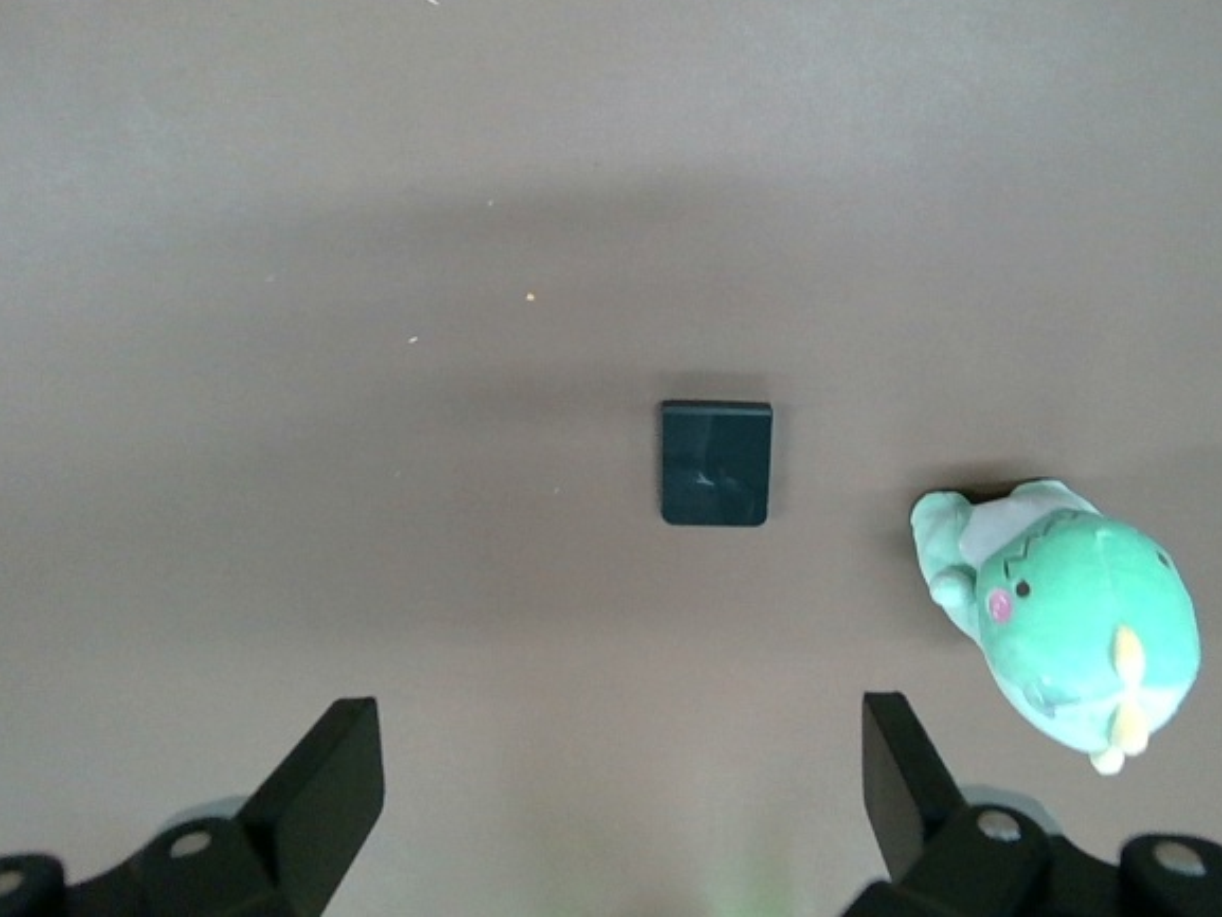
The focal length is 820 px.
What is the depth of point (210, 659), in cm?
62.3
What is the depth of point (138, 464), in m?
0.573
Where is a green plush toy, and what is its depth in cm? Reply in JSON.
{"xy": [1074, 604], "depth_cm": 38.9}
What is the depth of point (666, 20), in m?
0.469
